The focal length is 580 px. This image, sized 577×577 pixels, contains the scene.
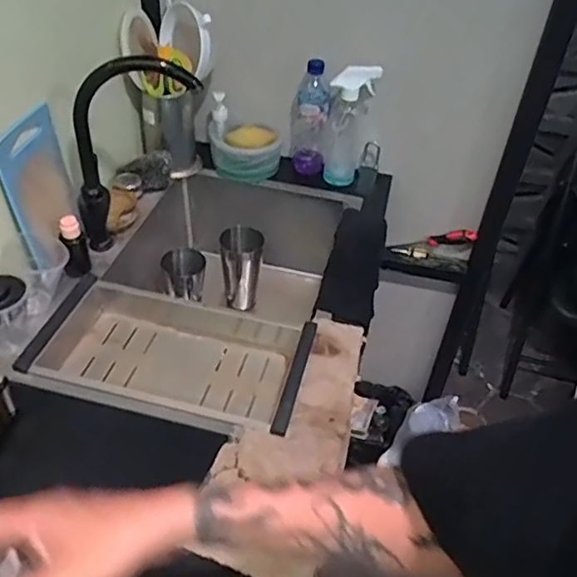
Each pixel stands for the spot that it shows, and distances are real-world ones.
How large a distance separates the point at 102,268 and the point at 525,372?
174.4 cm

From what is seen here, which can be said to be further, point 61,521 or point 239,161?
point 239,161

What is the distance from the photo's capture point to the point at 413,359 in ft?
5.263

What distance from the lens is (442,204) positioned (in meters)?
1.269

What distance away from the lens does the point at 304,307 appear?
1.288m

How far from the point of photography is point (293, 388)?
774mm

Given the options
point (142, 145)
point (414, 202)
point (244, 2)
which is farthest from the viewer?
point (414, 202)

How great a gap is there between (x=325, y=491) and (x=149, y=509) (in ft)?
0.409

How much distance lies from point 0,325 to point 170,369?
236mm

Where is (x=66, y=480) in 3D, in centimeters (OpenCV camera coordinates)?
(-26.6, 23.1, 69.3)

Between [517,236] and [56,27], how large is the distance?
1.860 metres

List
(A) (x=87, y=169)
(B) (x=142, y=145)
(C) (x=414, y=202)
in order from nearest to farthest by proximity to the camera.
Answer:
1. (A) (x=87, y=169)
2. (B) (x=142, y=145)
3. (C) (x=414, y=202)

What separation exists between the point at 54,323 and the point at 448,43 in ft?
2.248

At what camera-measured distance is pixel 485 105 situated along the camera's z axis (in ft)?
3.015

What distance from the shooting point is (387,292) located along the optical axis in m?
1.438

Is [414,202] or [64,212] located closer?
[64,212]

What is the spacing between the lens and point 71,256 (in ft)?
2.855

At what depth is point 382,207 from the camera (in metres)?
1.152

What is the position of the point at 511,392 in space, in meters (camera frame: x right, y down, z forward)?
(0.843, 0.391, 2.179)

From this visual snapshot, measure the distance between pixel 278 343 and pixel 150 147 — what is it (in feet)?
1.643

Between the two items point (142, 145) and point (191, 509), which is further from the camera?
point (142, 145)

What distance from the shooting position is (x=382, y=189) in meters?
1.183

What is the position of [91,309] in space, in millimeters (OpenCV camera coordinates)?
(-312, 34, 915)
